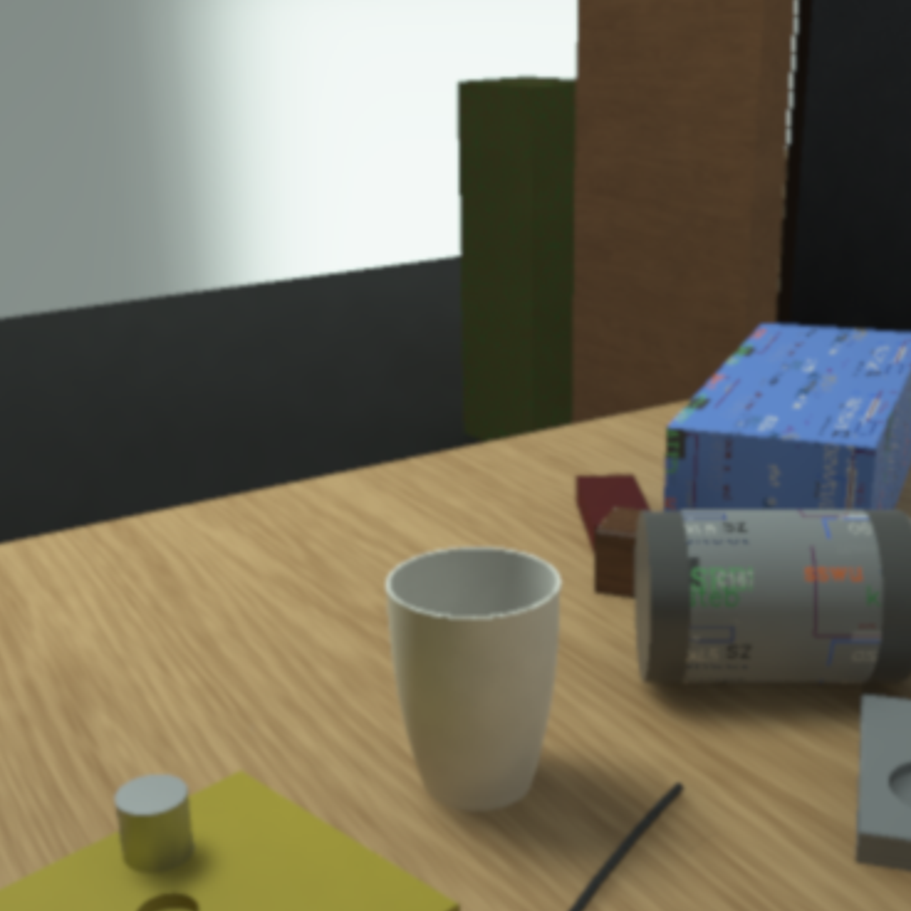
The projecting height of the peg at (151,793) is 22 mm.
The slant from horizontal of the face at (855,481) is 90°.
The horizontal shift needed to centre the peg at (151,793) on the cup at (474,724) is 118 mm.
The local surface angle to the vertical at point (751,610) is 16°.
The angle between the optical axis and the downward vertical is 71°.
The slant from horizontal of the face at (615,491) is 0°.
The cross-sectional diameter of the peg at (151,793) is 23 mm.
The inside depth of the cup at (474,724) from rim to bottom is 73 mm.
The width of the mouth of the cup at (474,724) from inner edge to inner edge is 57 mm.
